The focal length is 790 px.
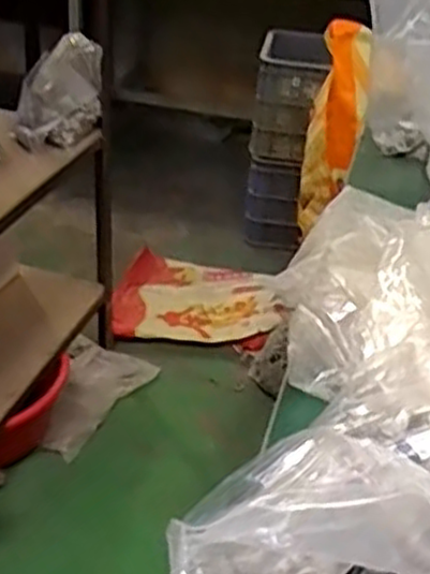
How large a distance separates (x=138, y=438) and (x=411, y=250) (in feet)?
3.292

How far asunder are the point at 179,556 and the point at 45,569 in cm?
113.7

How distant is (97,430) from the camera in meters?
1.683

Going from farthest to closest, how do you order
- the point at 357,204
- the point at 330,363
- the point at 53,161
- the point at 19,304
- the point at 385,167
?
the point at 19,304 > the point at 53,161 > the point at 385,167 > the point at 357,204 > the point at 330,363

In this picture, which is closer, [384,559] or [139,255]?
[384,559]

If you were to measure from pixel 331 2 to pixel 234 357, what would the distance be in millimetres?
1332

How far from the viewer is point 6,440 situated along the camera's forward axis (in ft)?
5.050

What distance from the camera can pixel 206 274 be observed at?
2127mm

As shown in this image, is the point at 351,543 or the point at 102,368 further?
the point at 102,368

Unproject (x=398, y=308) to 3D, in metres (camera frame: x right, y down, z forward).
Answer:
(0.166, 0.020, 0.729)

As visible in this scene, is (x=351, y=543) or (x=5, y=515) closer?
(x=351, y=543)

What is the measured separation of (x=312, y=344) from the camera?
2.398 ft

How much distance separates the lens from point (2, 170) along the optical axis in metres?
1.430

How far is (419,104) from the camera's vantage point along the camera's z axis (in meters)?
1.188

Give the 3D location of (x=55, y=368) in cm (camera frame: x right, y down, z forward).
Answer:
(-32.5, 16.6, 157.4)

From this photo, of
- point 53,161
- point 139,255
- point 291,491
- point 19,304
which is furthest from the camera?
point 139,255

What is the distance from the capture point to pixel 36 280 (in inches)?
70.58

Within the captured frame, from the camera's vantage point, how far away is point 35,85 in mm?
1429

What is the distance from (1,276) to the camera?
1688 millimetres

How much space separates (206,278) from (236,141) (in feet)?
2.680

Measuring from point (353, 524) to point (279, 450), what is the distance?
2.55 inches

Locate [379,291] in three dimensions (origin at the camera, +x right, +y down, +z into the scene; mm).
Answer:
(152, 5, 748)

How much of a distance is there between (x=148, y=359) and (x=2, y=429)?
540 millimetres
